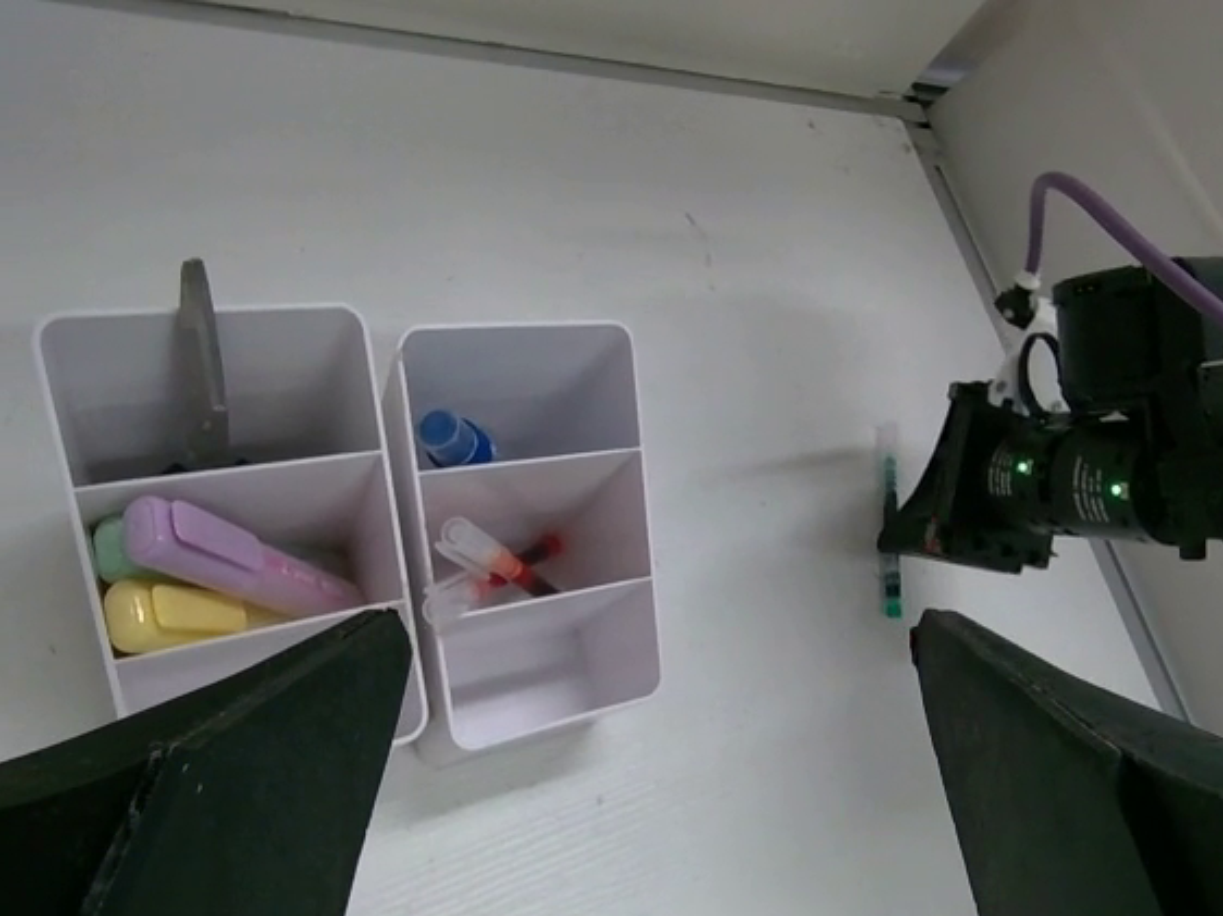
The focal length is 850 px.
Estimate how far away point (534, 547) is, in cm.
42.5
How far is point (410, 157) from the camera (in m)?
0.49
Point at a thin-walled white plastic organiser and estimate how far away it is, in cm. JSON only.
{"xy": [536, 664], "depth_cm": 41.5}
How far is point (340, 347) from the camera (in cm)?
30.5
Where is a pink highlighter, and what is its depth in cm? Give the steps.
Location: (173, 538)
Edges: (230, 593), (252, 534)
Span in the image = √((252 - 230)² + (593 - 534)²) = 63 px
Real span ≈ 2.1 cm
Distance = focal length × real span / span in the image = 850 × 2.1 / 63 = 28.3 cm
